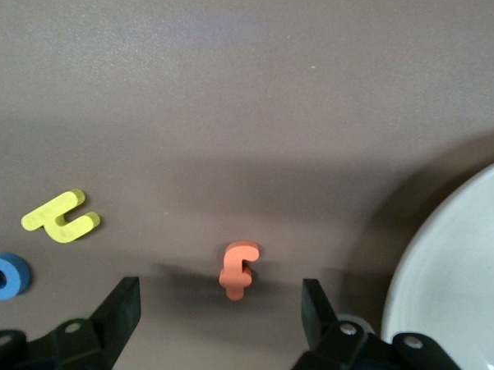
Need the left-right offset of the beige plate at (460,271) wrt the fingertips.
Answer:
right by 12 cm
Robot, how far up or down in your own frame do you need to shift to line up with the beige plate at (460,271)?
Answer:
up by 1 cm
